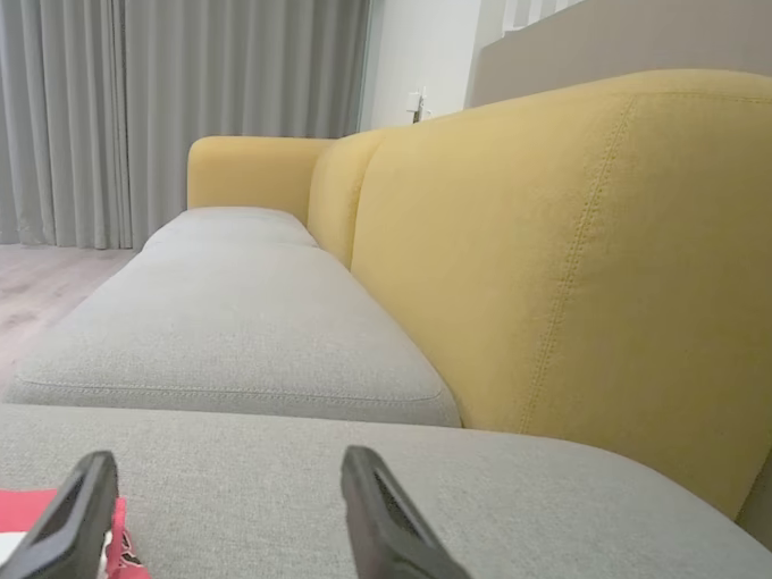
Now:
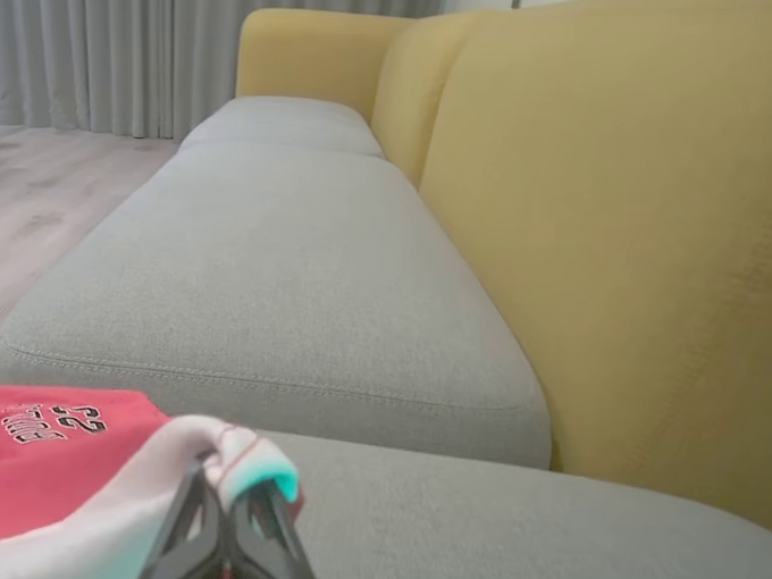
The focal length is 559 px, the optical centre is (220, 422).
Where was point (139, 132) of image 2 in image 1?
[101, 244]
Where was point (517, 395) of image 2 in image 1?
[428, 391]
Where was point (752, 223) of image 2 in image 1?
[561, 242]
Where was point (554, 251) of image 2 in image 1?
[448, 290]
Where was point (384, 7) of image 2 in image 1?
[309, 132]
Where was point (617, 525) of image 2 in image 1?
[491, 443]
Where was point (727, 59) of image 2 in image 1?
[535, 140]
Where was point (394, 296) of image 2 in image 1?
[328, 331]
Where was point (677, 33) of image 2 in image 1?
[507, 128]
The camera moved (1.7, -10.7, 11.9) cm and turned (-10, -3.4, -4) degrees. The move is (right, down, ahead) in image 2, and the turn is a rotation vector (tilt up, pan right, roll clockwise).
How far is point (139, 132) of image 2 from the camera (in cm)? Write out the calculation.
In image 1: (101, 244)
Lens distortion: small
Corrected for the turn = (101, 244) rotated by (10, 3.4, 4) degrees = (145, 124)
Parallax in y = 124 - 132 = -8 px, too small to triangulate
Estimated depth ≈ 342.4 cm
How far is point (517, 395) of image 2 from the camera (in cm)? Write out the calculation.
In image 1: (428, 391)
Lens distortion: small
Corrected for the turn = (428, 391) rotated by (10, 3.4, 4) degrees = (477, 306)
Parallax in y = 306 - 395 = -89 px
Pixels from centre = 306 - 422 = -116 px
Depth = (focal length * move down - pixels from centre * move ahead) / parallax = (559 * (-10.7) - (-116) * 11.9) / (-89) = (-5981.3 - (-1380.4)) / (-89) = -4600.9 / (-89) = 51.7 cm
